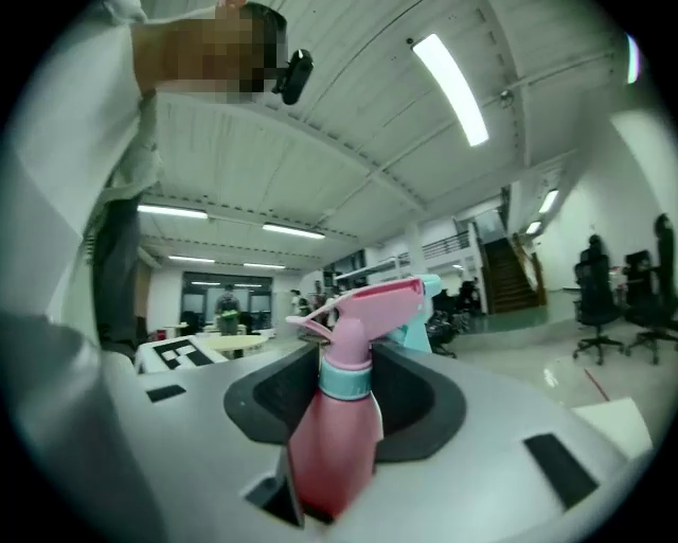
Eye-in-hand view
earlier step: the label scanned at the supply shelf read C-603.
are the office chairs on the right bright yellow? no, the office chairs on the right are black.
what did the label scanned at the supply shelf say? C-603
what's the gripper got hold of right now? it's holding a pink spray bottle between its dark jaws.
Find how much deeper the spot at pixel column 486, row 232 is than the spot at pixel column 277, row 171 in this image. Give it in feet. Round it. Just the number. 7
Say the depth of the spot at pixel column 313, row 158. Give it in feet. Round it. Just the number. 6
From the camera's point of view, is the spot at pixel column 458, row 331 or the teal collar seen at column 344, row 381 farther away? spot at pixel column 458, row 331
depth from camera for the spot at pixel column 229, row 175
Give it in feet. Round it. Just the number. 6
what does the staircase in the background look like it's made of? the stairs look like they're made of wood.
